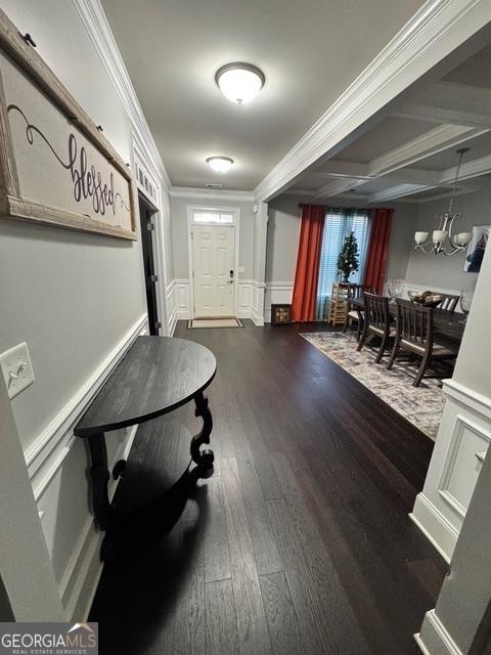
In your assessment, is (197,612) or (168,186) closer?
(197,612)

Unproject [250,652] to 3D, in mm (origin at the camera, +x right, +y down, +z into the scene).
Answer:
(17, 1172, 930)

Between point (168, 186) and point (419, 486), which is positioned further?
point (168, 186)

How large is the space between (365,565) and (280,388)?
1.64 metres

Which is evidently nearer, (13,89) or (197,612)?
(13,89)

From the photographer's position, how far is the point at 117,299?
155 centimetres

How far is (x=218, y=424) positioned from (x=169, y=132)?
2872 millimetres

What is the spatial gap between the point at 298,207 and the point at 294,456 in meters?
4.57

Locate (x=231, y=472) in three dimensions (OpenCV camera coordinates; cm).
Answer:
(-9, 96, 170)

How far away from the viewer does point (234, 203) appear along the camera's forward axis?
16.3 feet

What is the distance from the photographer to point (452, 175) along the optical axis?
141 inches

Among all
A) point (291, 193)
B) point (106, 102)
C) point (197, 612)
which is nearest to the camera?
point (197, 612)

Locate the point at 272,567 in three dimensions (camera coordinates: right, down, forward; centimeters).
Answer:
(12, 110, 119)

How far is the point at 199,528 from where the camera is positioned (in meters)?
1.35

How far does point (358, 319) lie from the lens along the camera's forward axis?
421 centimetres

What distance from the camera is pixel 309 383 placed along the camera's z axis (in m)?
2.91

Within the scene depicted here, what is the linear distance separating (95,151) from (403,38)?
168 cm

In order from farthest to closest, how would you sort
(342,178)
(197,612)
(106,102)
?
1. (342,178)
2. (106,102)
3. (197,612)

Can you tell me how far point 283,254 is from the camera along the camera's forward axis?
5.22m

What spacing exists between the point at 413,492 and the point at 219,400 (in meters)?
1.61

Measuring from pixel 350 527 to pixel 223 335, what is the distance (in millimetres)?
3363

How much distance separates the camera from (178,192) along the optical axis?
4.72 m

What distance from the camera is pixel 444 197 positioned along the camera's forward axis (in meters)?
4.83
